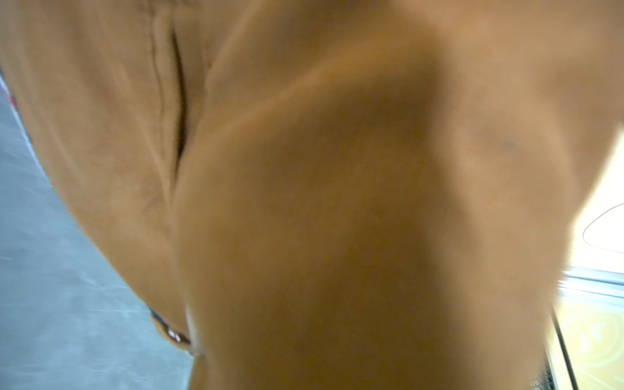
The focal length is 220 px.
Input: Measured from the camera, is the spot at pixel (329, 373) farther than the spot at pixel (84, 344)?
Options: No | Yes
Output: No
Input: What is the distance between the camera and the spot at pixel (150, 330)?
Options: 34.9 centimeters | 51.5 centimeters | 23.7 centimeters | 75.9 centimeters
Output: 23.7 centimeters
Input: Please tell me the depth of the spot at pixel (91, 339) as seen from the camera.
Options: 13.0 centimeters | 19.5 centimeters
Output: 19.5 centimeters
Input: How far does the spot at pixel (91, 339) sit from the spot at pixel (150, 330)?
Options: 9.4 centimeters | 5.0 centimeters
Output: 5.0 centimeters
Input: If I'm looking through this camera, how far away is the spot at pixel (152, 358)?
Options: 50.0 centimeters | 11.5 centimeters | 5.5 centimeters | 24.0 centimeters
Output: 24.0 centimeters
